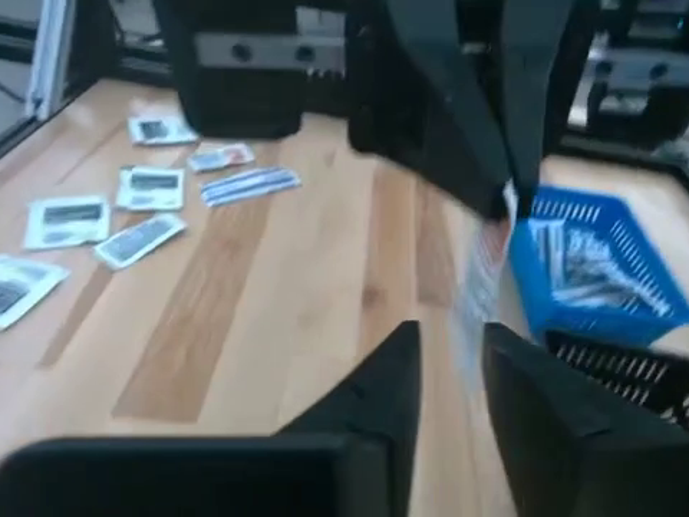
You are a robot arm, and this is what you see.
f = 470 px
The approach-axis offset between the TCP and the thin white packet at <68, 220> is 0.250 metres.
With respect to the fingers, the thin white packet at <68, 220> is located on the left.
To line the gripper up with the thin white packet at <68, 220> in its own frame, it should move 0.274 metres to the left and 0.041 metres down.
